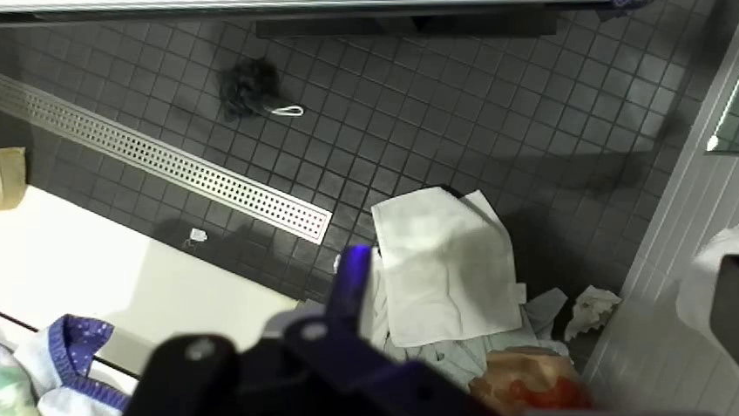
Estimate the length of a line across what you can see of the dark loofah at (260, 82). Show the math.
Actual span ~ 11.7 cm
Edge pixels: (259, 58), (262, 115)
Apparent span = sqrt((262 - 259)**2 + (115 - 58)**2) = 57 px
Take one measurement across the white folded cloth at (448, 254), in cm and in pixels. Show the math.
Actual span ~ 31.1 cm
Edge pixels: (438, 187), (462, 340)
Apparent span = sqrt((462 - 438)**2 + (340 - 187)**2) = 155 px
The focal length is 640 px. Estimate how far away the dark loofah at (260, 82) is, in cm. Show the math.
Distance from the camera = focal length * actual span / apparent span = 640 * 11.7 / 57 = 131.4 cm
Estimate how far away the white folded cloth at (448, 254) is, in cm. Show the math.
Distance from the camera = focal length * actual span / apparent span = 640 * 31.1 / 155 = 128.4 cm
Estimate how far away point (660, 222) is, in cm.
125.2
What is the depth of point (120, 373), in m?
0.90
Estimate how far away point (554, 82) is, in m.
1.30
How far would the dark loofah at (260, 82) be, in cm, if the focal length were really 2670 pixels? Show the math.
Distance from the camera = focal length * actual span / apparent span = 2670 * 11.7 / 57 = 548.1 cm
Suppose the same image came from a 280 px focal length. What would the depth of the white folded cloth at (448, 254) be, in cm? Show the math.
Distance from the camera = focal length * actual span / apparent span = 280 * 31.1 / 155 = 56.2 cm
